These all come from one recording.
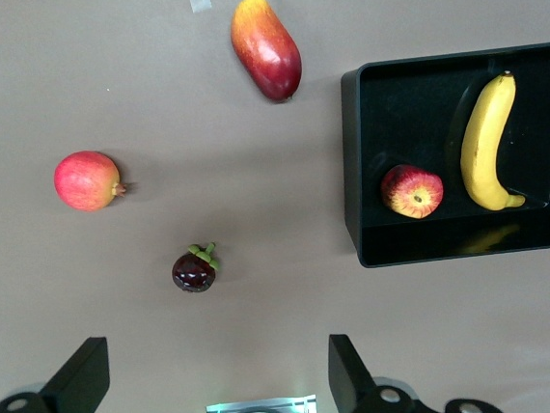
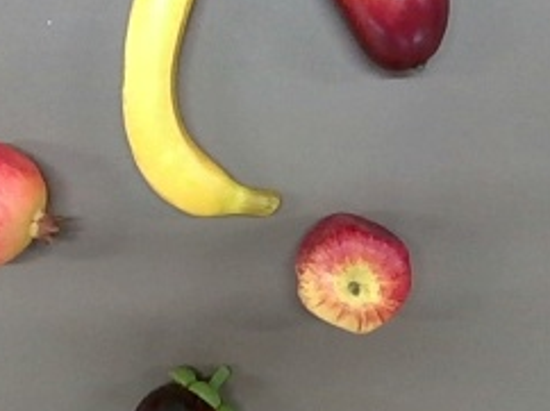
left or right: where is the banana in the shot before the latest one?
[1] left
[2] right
2
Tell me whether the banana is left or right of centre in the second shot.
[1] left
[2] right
1
